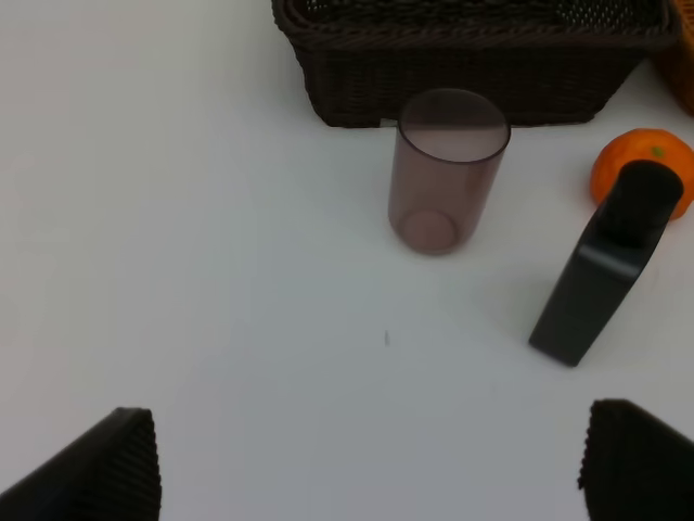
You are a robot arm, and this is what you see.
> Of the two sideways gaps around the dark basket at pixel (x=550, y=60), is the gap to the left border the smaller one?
No
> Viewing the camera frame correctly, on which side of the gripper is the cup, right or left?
Right
